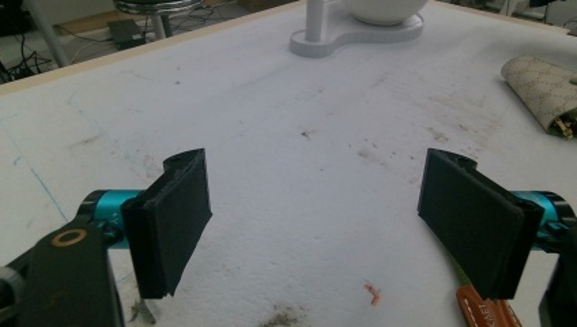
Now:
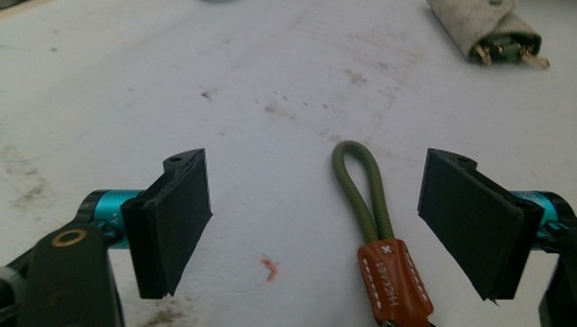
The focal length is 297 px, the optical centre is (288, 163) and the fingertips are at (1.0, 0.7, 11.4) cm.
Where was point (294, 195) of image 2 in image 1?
[390, 232]
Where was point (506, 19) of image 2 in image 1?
out of view
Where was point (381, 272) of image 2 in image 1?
[483, 313]
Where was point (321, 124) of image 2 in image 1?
[410, 173]
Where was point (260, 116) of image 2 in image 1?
[354, 159]
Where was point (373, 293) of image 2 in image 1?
out of view
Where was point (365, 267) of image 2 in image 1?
[466, 307]
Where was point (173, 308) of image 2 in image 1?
[289, 314]
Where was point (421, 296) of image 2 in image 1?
out of view
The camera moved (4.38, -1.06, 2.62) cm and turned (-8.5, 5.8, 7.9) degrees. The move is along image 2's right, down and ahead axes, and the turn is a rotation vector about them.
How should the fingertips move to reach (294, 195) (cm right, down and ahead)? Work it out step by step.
In image 1: (390, 232)
Lens distortion: small
Without the rotation = (390, 232) rotated by (8.5, -5.8, -7.9) degrees = (361, 174)
Shift in x = 361 - 294 = 67 px
Pixels from centre = 361 - 288 = 73 px
Depth = (focal length * move right - pixels from centre * move ahead) / shift = (297 * 4.38 - 73 * 2.62) / 67 = (1300.86 - 191.26) / 67 = 1109.6 / 67 = 16.6 cm
Right of the camera = (x - centre x) * depth / focal length = (294 - 288) * 16.6 / 297 = 0.3 cm
Down from the camera = (y - centre y) * depth / focal length = (195 - 163) * 16.6 / 297 = 1.8 cm
Offset = (right, down, depth) - fingertips = (0.3, 1.8, 16.6) - (1.0, 0.7, 11.4) = (-0.7, 1.1, 5.2) cm
Between the fingers? no
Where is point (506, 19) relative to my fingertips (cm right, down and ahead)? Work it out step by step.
In image 1: out of view, so can't triangulate
Depth: about 23.9 cm
Right of the camera: about 17.8 cm
Down from the camera: about -11.7 cm
Offset = (right, down, depth) - fingertips = (17.8, -11.7, 23.9) - (1.0, 0.7, 11.4) = (16.8, -12.4, 12.5) cm
Between the fingers? no
